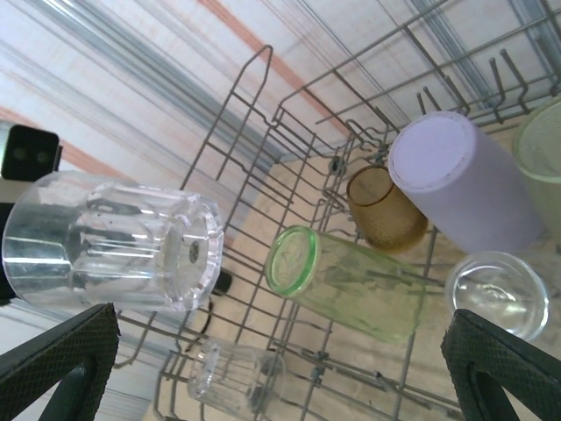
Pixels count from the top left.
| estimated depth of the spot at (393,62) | 47.3 cm |
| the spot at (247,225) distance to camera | 81.7 cm |
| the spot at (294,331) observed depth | 50.0 cm |
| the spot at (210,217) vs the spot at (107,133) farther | The spot at (107,133) |
